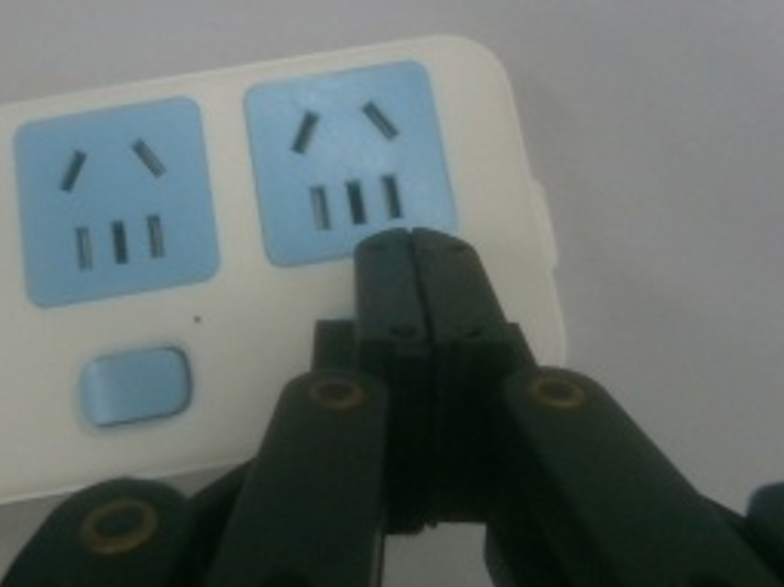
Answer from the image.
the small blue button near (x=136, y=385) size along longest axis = 1.8 centimeters
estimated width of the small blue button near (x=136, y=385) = 1.1 centimeters
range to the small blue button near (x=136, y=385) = 11.1 centimeters
